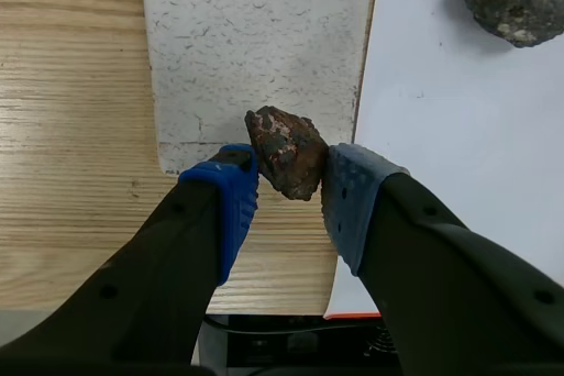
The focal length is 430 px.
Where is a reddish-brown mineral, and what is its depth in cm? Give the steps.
Location: (285, 151)
Endpoints: (279, 109), (306, 200)
Apparent size = √((306 - 279)² + (200 - 109)²) = 95 px
Real size ≈ 2.9 cm
Distance = focal length × real size / apparent size = 430 × 2.9 / 95 = 13.1 cm
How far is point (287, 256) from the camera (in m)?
0.172
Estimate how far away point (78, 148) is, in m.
0.147
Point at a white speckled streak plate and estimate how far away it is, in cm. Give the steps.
Location: (250, 17)
Endpoints: (147, 32), (364, 32)
Apparent size = 364 - 147 = 217 px
Real size ≈ 5.9 cm
Distance = focal length × real size / apparent size = 430 × 5.9 / 217 = 11.7 cm
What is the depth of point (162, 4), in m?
0.114
